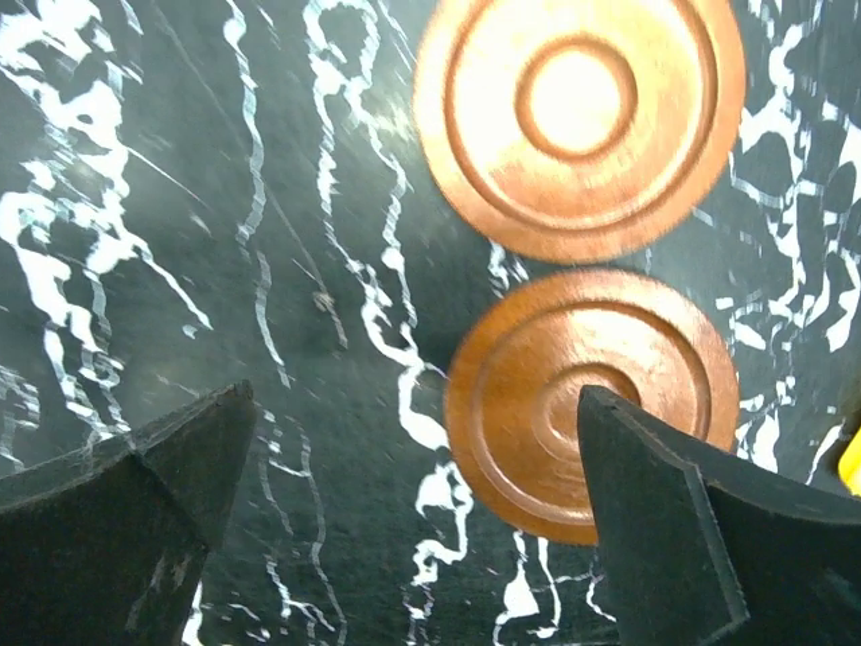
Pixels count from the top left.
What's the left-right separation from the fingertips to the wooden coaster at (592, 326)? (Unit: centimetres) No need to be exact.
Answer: 6 centimetres right
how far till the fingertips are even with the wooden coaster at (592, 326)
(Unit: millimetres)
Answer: Roughly 56 millimetres
